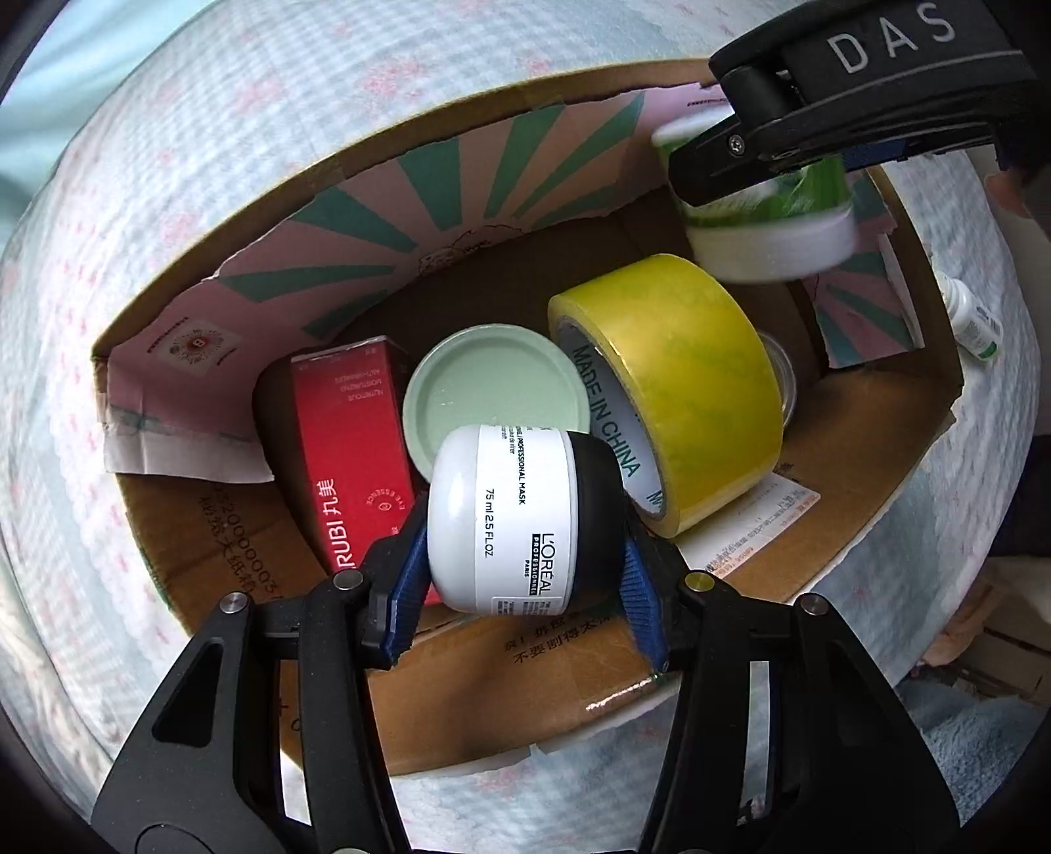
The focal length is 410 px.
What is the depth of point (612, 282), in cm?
11.5
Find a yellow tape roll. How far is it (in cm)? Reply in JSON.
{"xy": [680, 357], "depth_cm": 9.9}
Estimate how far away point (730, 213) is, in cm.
10.1
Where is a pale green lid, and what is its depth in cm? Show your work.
Pixel: (494, 372)
Edge pixels: (403, 418), (573, 366)
Size in pixels = √((573 − 403)² + (418 − 366)²) = 178 px
Actual size ≈ 6.4 cm
Distance = focal length × actual size ÷ size in pixels = 410 × 6.4 ÷ 178 = 14.7 cm
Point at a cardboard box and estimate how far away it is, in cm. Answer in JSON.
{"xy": [866, 422], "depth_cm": 12.9}
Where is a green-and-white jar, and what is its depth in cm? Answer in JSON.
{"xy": [789, 226], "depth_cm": 9.0}
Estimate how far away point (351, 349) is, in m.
0.139
